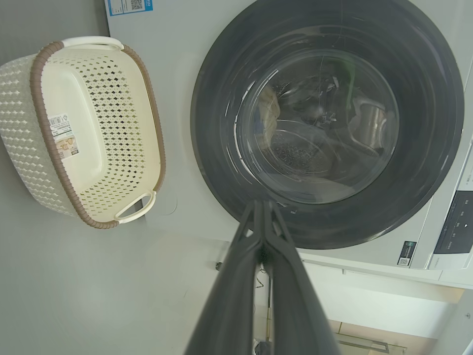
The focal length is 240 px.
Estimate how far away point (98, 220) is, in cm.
40.6
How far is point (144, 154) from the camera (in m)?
0.51
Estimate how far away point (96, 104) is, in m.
0.47
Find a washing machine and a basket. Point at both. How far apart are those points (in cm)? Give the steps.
Washing machine: pixel (347, 105), depth: about 45.9 cm
Basket: pixel (71, 92), depth: about 43.7 cm
Gap in the image plane: about 51.9 cm
Depth gap = 45.9 - 43.7 = 2.2 cm
Straight-line distance = sqrt(gap in the image plane^2 + depth gap^2) = sqrt(51.9^2 + 2.2^2) = 51.9 cm
